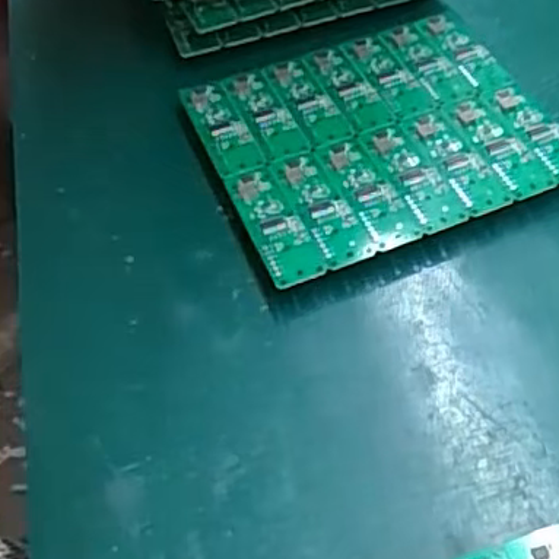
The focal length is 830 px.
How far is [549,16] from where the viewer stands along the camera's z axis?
1.457 feet

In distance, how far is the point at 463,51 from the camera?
412 millimetres

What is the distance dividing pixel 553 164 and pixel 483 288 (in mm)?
72

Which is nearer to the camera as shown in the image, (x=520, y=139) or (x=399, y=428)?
(x=399, y=428)

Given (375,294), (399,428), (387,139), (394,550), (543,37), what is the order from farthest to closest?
(543,37) > (387,139) > (375,294) > (399,428) > (394,550)

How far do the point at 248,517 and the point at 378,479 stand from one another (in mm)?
45

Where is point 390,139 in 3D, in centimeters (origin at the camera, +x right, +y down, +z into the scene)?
(5.1, -6.4, 37.3)

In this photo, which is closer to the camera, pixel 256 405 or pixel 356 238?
pixel 256 405

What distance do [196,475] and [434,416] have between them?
0.086 m

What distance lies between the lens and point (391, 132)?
14.78 inches

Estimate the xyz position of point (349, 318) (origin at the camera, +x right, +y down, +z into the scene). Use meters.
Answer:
(0.028, 0.015, 0.328)

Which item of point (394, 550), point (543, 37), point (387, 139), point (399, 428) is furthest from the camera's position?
point (543, 37)

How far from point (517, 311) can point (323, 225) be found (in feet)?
0.285

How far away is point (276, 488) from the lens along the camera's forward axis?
11.22 inches

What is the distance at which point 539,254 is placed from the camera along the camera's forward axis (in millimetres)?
331

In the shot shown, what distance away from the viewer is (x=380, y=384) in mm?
305

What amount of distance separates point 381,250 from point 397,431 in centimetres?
7.9

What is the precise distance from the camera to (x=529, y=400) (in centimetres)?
29.3

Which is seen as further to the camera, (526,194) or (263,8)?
(263,8)

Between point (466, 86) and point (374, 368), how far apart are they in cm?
16.2

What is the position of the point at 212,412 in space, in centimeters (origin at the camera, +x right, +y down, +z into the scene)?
(-2.3, 4.8, 30.5)

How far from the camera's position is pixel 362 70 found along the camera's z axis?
15.96 inches

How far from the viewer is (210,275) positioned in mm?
343
